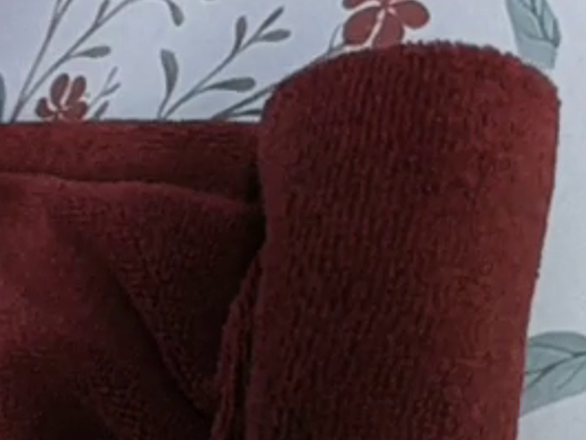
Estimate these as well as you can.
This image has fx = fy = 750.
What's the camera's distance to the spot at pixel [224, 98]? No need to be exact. About 15 centimeters.
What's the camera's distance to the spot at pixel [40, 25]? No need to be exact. About 17 centimeters.
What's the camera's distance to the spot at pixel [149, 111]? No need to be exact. About 15 centimeters.
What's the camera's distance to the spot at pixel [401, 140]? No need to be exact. About 9 centimeters.
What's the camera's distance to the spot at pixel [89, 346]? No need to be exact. About 13 centimeters.
